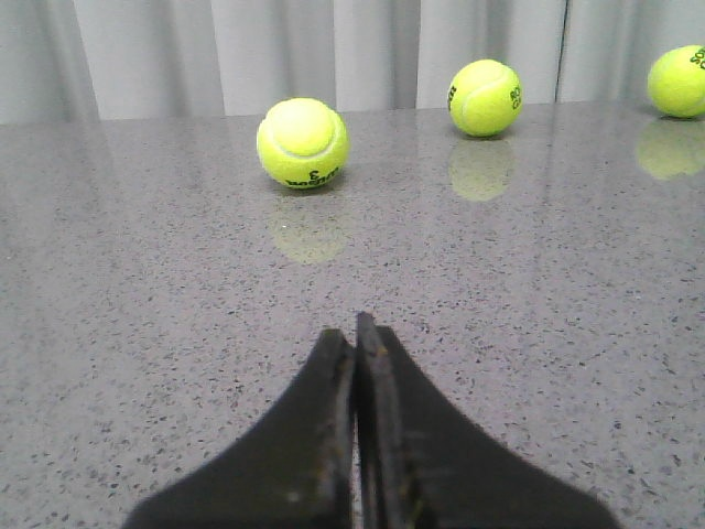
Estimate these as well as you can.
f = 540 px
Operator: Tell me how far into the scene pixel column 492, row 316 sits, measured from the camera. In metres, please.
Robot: 0.253 metres
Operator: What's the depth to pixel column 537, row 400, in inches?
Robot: 8.0 inches
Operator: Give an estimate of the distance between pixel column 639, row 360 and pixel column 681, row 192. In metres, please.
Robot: 0.200 metres
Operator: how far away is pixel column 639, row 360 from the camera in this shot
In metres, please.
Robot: 0.221 metres
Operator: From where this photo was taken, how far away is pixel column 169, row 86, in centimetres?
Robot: 65.4 centimetres
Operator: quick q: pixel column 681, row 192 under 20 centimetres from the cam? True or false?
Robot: false
